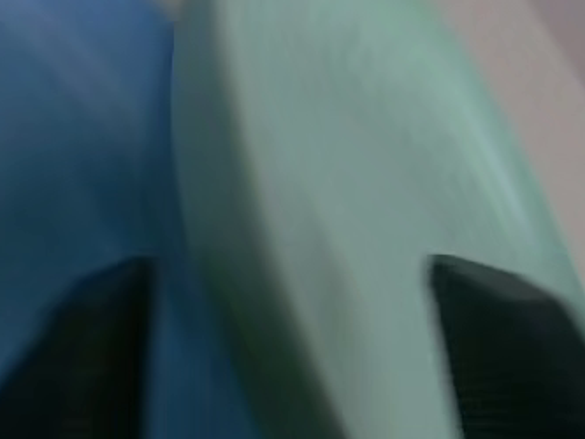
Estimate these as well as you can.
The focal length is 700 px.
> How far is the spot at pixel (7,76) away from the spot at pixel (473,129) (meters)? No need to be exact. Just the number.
0.16
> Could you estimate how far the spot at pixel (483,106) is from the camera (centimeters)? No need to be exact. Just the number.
25
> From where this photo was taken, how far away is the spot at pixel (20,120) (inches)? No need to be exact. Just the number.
5
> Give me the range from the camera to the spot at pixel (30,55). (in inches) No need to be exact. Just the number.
5
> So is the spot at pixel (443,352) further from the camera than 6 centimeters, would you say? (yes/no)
yes
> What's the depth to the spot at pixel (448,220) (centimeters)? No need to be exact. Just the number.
22
